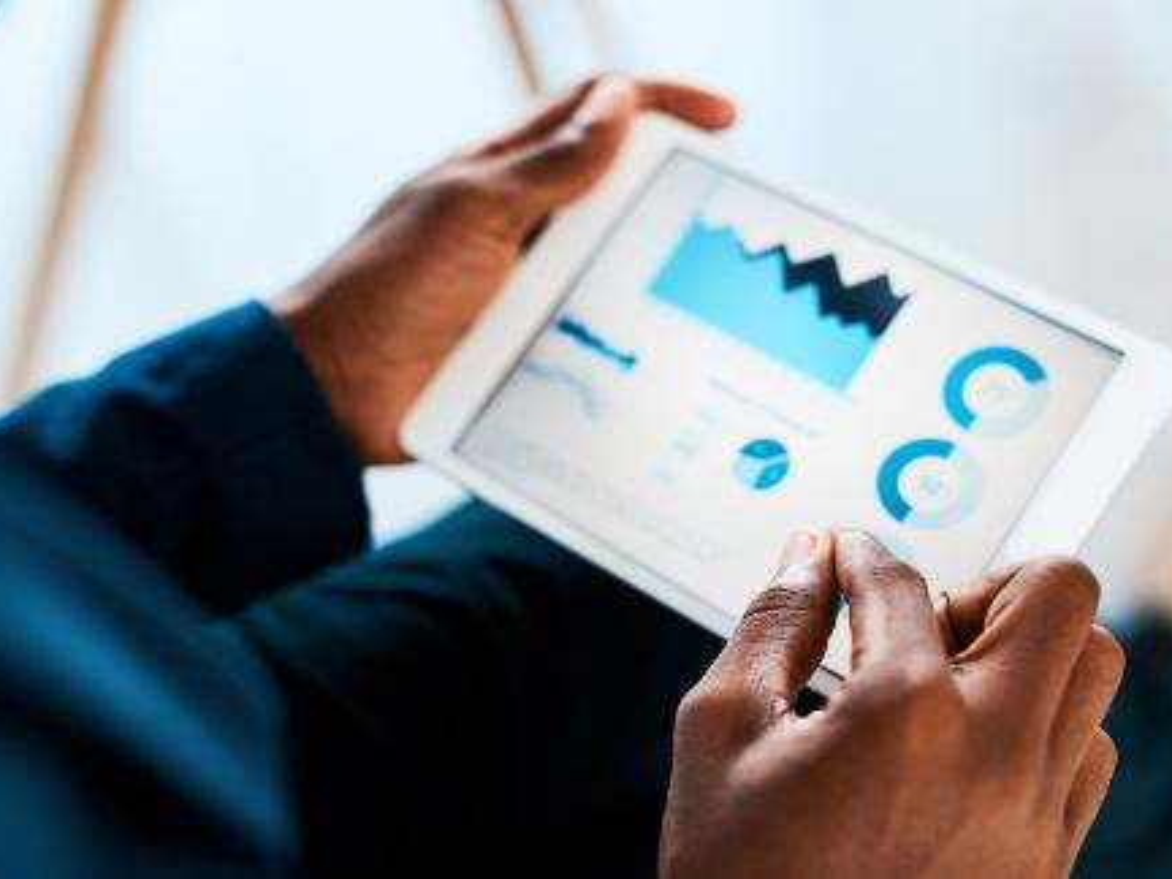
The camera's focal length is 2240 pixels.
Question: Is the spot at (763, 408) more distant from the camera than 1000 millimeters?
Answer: no

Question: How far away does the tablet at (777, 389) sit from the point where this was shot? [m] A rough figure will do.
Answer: approx. 0.70 meters

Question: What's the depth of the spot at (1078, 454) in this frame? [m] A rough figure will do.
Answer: approx. 0.66 meters

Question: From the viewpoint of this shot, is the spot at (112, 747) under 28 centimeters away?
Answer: no

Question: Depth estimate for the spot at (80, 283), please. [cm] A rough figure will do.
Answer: approx. 96 centimeters

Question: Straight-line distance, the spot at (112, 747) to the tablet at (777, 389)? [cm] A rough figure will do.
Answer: approx. 24 centimeters

